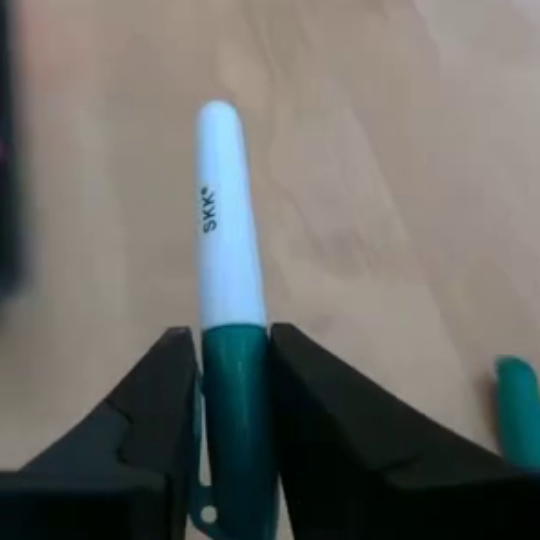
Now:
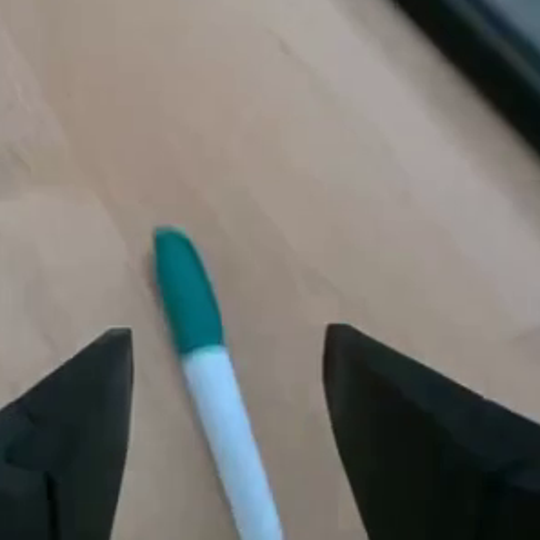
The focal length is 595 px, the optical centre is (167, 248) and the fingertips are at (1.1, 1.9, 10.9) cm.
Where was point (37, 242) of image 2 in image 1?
[373, 328]
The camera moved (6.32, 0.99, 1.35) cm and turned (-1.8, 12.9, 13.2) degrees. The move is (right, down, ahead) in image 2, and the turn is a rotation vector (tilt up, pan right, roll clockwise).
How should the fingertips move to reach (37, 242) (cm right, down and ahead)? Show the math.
Match in image 1: (373, 328)
Lens distortion: small
Corrected for the turn = (373, 328) rotated by (1.8, -12.9, -13.2) degrees = (242, 274)
Disparity in x = 242 − 37 = 205 px
Pixels from centre = 242 − 167 = 75 px
Depth = (focal length × move right − pixels from centre × move ahead) ÷ disparity = (595 × 6.32 − 75 × 1.35) ÷ 205 = (3760.4 − 101.25) ÷ 205 = 3659.15 ÷ 205 = 17.8 cm
Right of the camera = (x − centre x) × depth ÷ focal length = (37 − 167) × 17.8 ÷ 595 = -3.9 cm
Down from the camera = (y − centre y) × depth ÷ focal length = (242 − 248) × 17.8 ÷ 595 = -0.2 cm
Offset = (right, down, depth) − fingertips = (-3.9, -0.2, 17.8) − (1.1, 1.9, 10.9) = (-5.0, -2.1, 6.9) cm
Is that point where the fingertips would close? no
